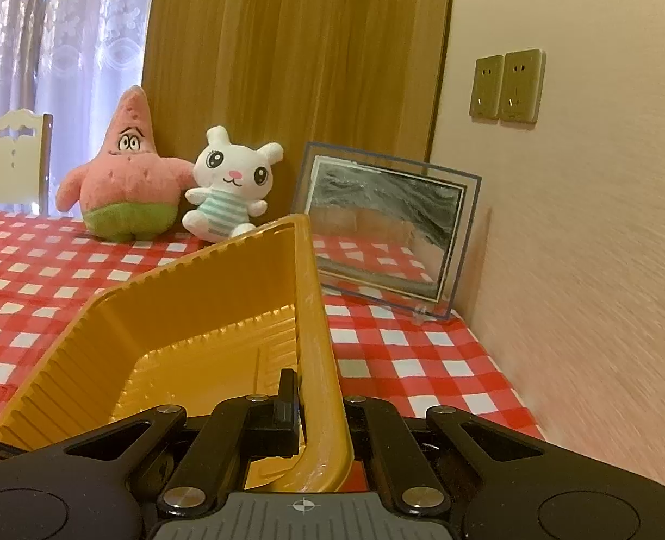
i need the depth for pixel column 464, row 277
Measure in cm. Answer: 51 cm
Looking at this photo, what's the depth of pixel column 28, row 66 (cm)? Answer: 111 cm
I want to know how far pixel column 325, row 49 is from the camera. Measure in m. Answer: 0.58 m
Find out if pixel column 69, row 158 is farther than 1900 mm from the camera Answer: no
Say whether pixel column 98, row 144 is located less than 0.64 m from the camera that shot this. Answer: no
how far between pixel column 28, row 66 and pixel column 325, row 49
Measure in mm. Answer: 1362 mm
